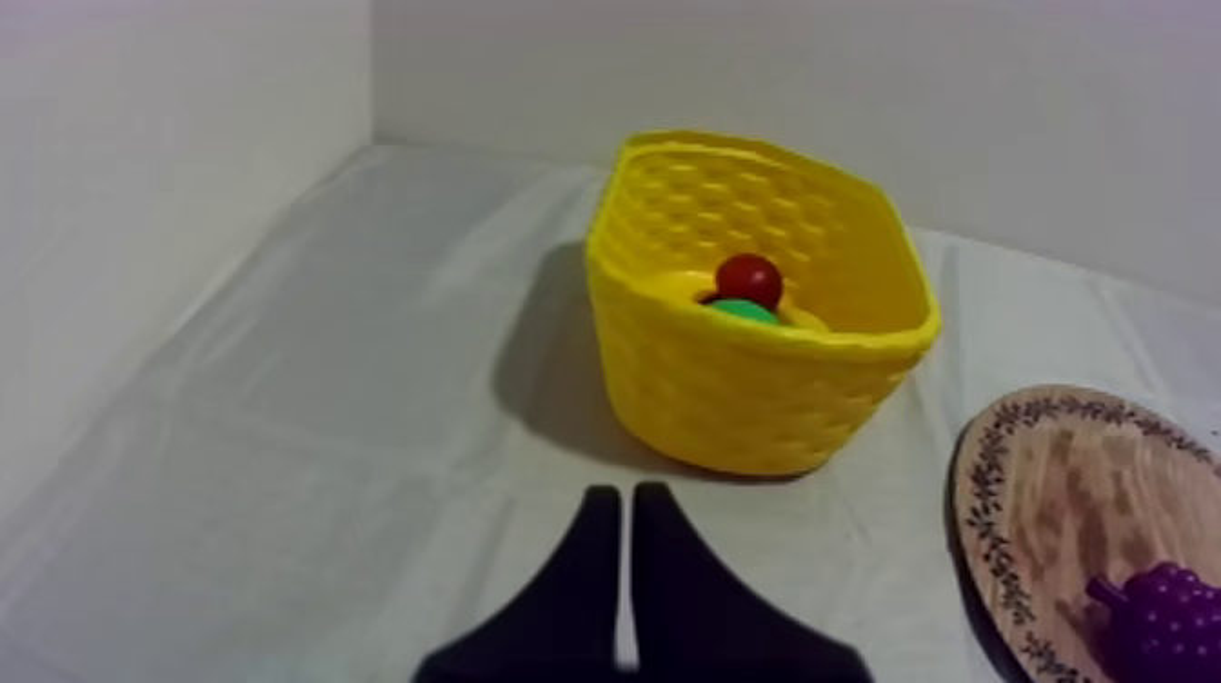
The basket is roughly 0.16 m across.
